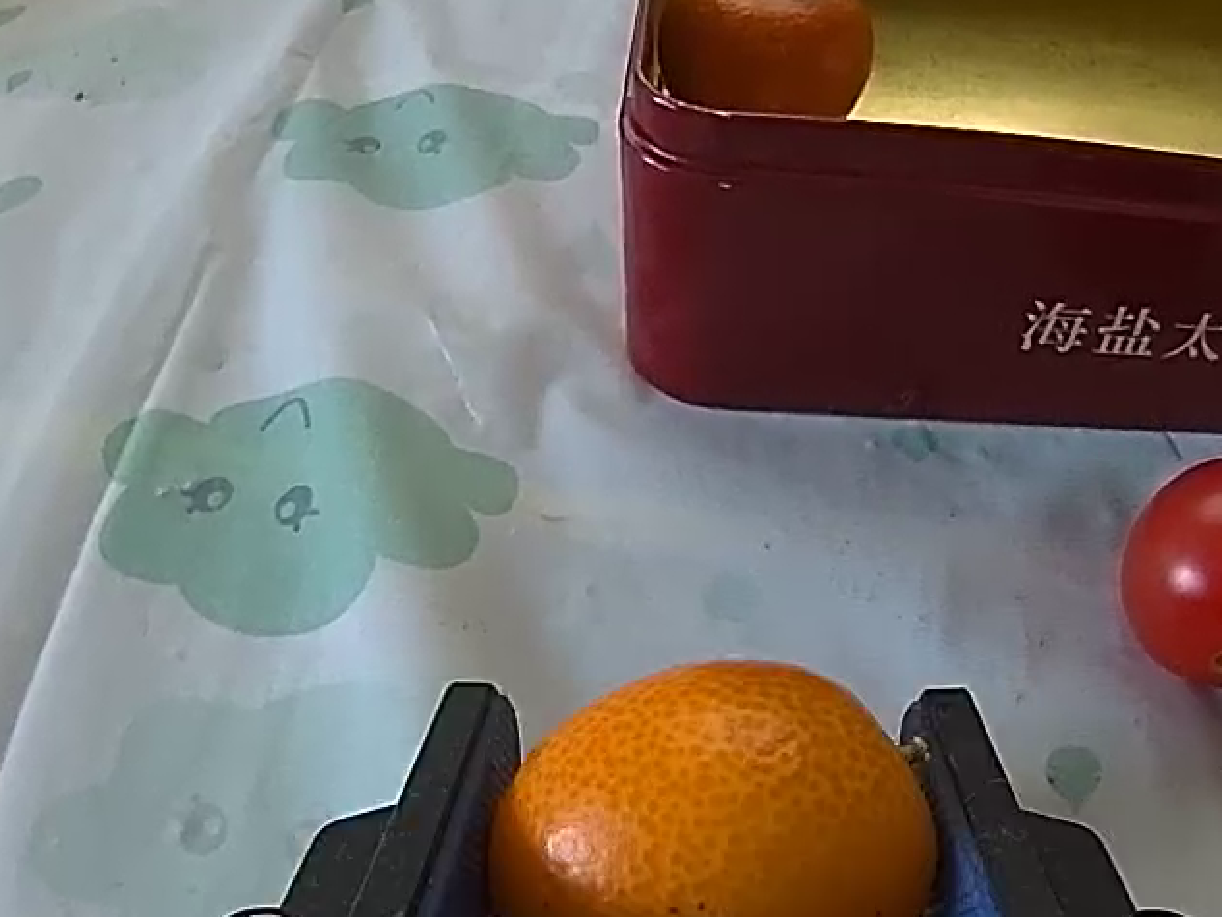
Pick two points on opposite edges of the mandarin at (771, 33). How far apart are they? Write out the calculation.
Actual span ≈ 4.1 cm
Edges: (659, 25), (873, 41)
Span in the image = sqrt((873 - 659)^2 + (41 - 25)^2) = 215 px
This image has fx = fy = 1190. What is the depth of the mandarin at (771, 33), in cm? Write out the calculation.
Distance = focal length * actual span / span in the image = 1190 * 4.1 / 215 = 22.7 cm
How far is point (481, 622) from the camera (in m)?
0.154
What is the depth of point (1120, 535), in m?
0.167
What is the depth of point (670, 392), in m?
0.184
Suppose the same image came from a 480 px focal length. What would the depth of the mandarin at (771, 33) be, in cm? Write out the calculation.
Distance = focal length * actual span / span in the image = 480 * 4.1 / 215 = 9.2 cm
